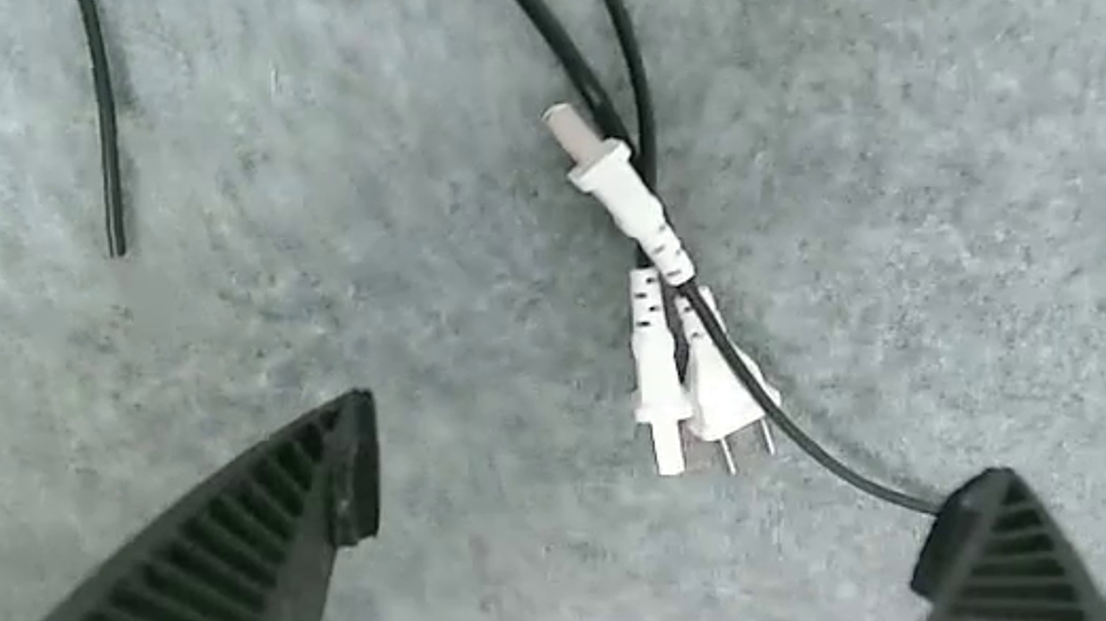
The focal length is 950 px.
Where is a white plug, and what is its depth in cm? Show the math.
Location: (662, 403)
Opposite edges: (658, 271), (665, 472)
Size in pixels = sqrt((665 - 658)**2 + (472 - 271)**2) = 201 px
True size ~ 5.2 cm
Distance = focal length * true size / size in pixels = 950 * 5.2 / 201 = 24.6 cm
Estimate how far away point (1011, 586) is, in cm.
9.3
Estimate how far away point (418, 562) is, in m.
0.254
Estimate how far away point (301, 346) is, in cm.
23.9
